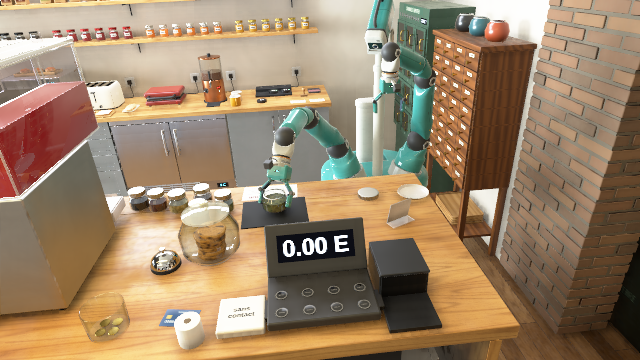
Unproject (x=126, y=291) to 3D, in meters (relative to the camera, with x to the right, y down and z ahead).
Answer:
(-0.506, 0.291, 1.078)

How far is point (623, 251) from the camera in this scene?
81.15 inches

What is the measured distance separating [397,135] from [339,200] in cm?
277.9

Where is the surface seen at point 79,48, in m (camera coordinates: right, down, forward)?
(-2.072, -1.133, 3.555)

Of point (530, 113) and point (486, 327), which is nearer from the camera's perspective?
point (486, 327)

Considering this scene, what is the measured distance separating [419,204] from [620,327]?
1.753m

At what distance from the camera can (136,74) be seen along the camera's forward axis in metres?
3.697

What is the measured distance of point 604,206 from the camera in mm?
1922

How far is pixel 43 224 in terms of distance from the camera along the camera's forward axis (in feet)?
3.078

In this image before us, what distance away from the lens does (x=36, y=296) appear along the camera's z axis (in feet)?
3.225

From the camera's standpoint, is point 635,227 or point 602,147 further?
point 635,227

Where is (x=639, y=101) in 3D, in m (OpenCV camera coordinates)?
(1.316, -0.323, 1.699)

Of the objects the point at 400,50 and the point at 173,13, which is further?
the point at 173,13

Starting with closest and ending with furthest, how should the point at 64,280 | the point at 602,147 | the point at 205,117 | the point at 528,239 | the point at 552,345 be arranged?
the point at 64,280, the point at 602,147, the point at 552,345, the point at 528,239, the point at 205,117

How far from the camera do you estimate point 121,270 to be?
1.156 metres

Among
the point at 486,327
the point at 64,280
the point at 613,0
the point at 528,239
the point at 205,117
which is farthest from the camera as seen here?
the point at 205,117

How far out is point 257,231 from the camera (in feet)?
4.274

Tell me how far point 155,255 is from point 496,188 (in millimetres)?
2225

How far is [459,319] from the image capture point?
94.6 centimetres

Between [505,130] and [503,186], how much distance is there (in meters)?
0.392

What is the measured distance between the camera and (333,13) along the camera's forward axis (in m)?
3.631

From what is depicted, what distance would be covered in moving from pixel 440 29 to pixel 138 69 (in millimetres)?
2587

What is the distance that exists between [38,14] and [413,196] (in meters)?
3.594
